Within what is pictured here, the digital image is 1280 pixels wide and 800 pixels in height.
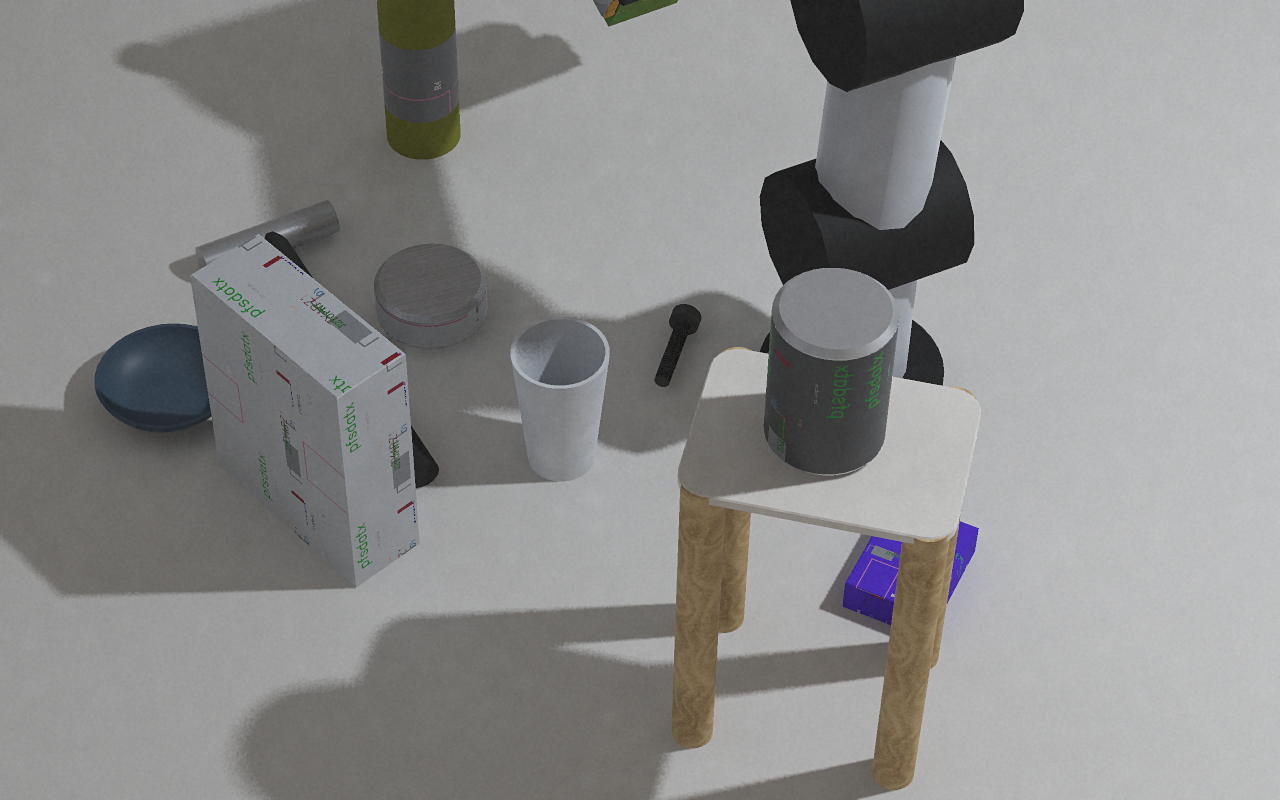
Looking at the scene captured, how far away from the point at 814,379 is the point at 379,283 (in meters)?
0.57

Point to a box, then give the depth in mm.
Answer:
[308,408], 1814 mm

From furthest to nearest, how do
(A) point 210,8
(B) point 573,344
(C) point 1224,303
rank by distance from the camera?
(A) point 210,8 > (C) point 1224,303 > (B) point 573,344

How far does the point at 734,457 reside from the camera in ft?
5.44

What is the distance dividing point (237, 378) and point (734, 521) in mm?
358

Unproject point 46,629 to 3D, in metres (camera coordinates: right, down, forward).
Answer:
(-0.409, 0.158, 1.890)

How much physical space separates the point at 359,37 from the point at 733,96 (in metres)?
0.32

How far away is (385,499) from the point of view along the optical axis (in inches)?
74.02

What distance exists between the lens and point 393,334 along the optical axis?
6.789 ft

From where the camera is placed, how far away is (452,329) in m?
2.06

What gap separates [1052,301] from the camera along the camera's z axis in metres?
2.11

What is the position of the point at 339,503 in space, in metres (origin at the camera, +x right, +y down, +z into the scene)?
(-0.203, 0.070, 1.859)

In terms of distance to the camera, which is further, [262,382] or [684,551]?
[262,382]

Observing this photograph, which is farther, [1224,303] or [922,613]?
[1224,303]

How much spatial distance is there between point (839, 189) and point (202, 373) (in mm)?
517

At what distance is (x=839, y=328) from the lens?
5.186 feet

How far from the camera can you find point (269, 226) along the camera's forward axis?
2.12 metres

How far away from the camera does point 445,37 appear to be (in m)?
2.13
